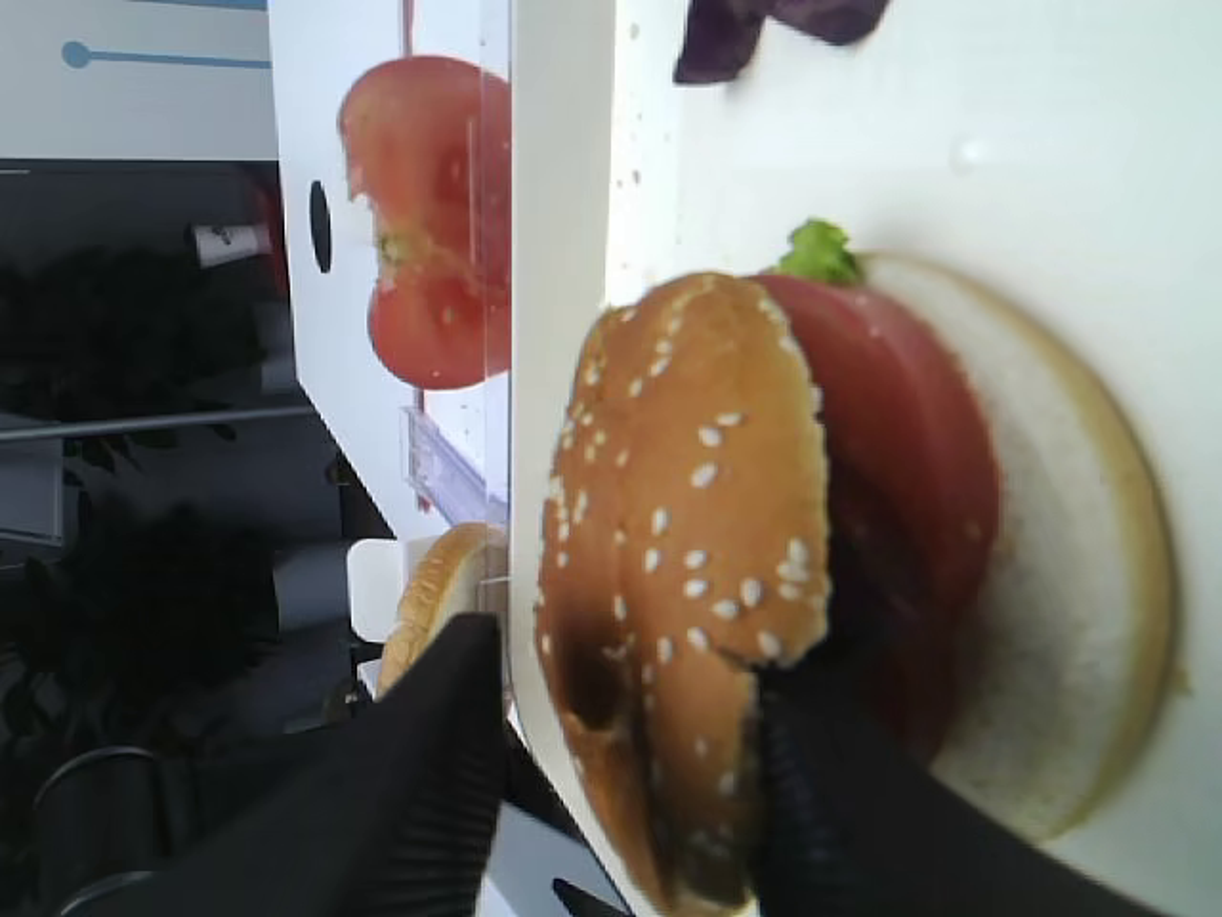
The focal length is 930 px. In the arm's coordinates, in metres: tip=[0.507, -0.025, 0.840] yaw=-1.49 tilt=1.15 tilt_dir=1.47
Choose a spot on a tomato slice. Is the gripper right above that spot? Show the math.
Tomato slice: pixel (422, 119)
Going straight down, the gripper lands at: (987, 608)
Offset right in the picture ≈ -0.158 m
Offset up in the picture ≈ 0.084 m
Picture right, in the arm's axes = (cos(yaw), sin(yaw)) = (cos(-1.49), sin(-1.49)) = (0.081, -0.997)
Picture up, in the arm's axes = (-sin(yaw), cos(yaw)) = (0.997, 0.081)
Move = offset right × picture right + offset up × picture up = -0.158 × (0.081, -0.997) + 0.084 × (0.997, 0.081) = (0.071, 0.164) m
Target = tip + move = (0.507, -0.025) + (0.071, 0.164) = (0.578, 0.139) m
Length of the move = √(0.071² + 0.164²) = 0.179 m
Lined up (within 0.02 m)? 0.179 ≥ 0.02, so no
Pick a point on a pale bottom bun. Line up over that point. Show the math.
Pale bottom bun: pixel (1062, 654)
Going straight down, the gripper lands at: (987, 608)
Offset right in the picture ≈ 0.022 m
Offset up in the picture ≈ 0.003 m
Picture right, in the arm's axes = (cos(yaw), sin(yaw)) = (cos(-1.49), sin(-1.49)) = (0.081, -0.997)
Picture up, in the arm's axes = (-sin(yaw), cos(yaw)) = (0.997, 0.081)
Move = offset right × picture right + offset up × picture up = 0.022 × (0.081, -0.997) + 0.003 × (0.997, 0.081) = (0.005, -0.022) m
Target = tip + move = (0.507, -0.025) + (0.005, -0.022) = (0.512, -0.047) m
Length of the move = √(0.005² + (-0.022)²) = 0.023 m
Already lined up (within 0.02 m)? 0.023 ≥ 0.02, so no
